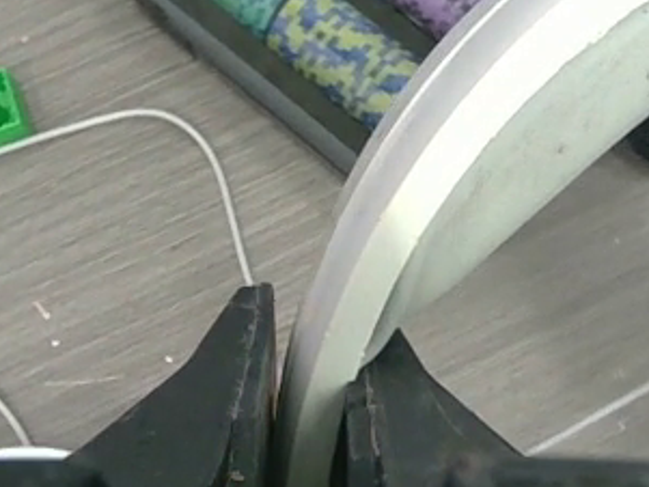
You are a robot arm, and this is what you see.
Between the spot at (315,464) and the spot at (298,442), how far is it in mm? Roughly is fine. 3
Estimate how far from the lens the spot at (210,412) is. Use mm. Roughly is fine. 95
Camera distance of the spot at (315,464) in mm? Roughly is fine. 106
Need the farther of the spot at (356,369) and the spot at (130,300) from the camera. spot at (130,300)
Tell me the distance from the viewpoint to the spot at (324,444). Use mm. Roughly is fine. 106
